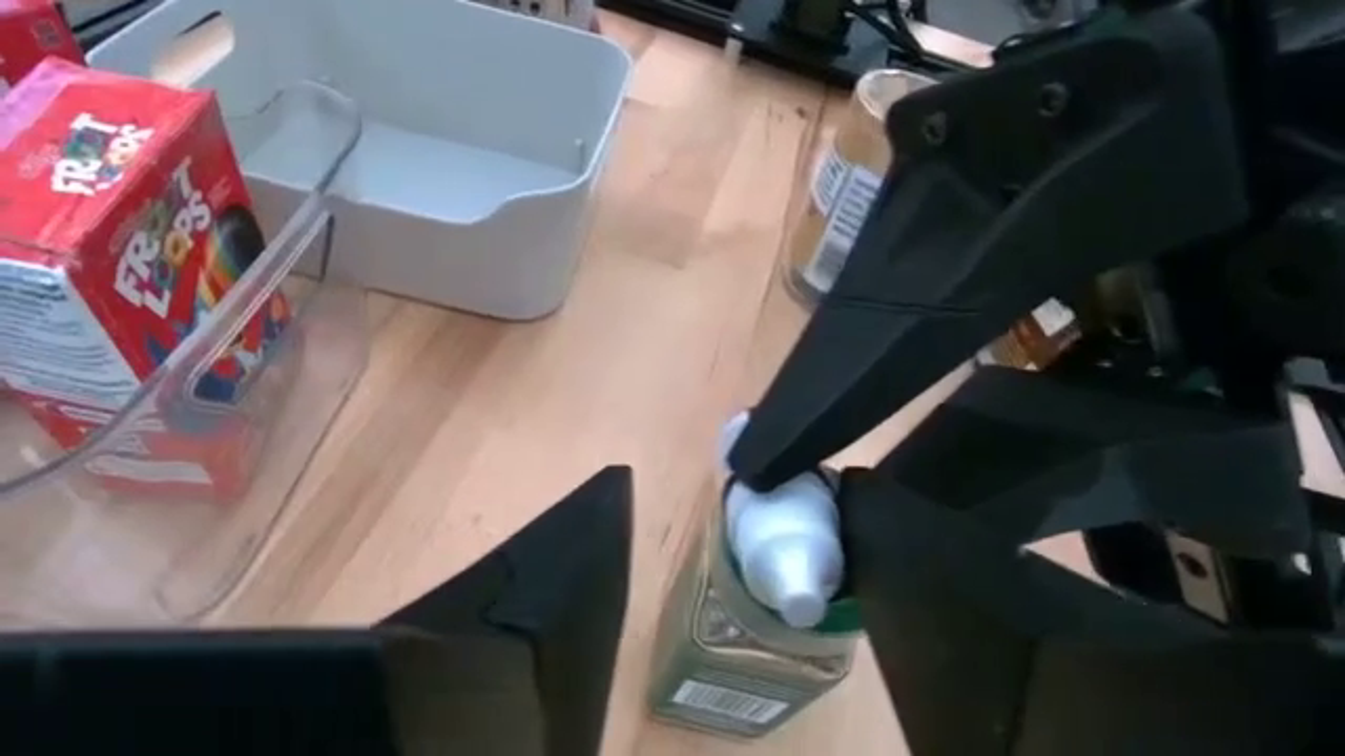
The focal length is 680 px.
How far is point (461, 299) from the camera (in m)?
0.310
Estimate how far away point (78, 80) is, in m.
0.180
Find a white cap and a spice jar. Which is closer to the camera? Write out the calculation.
White cap: at (782, 551), depth: about 9.7 cm
Spice jar: at (740, 652), depth: about 16.4 cm
Compare the depths: 9.7 < 16.4
Closer: white cap
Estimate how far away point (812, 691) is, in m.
0.175
